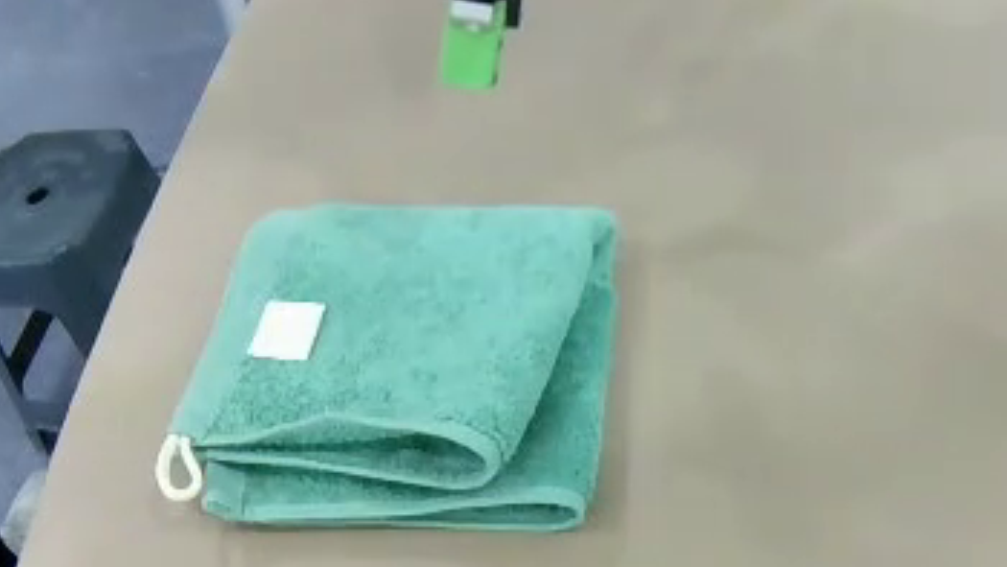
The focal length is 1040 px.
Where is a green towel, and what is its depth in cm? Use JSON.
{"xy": [444, 398], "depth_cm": 44.0}
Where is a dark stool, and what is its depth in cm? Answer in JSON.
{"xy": [41, 234], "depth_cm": 122.4}
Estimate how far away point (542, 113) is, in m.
0.584
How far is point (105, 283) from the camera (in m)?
1.266
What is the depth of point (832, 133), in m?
0.569
